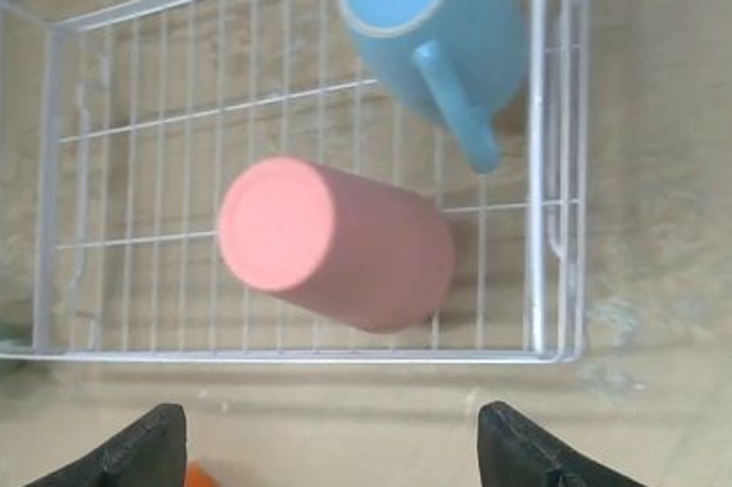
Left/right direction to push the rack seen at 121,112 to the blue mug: right.
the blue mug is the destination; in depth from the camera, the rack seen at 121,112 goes closer
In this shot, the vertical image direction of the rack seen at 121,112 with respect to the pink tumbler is up.
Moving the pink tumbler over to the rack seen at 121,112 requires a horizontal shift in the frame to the left.
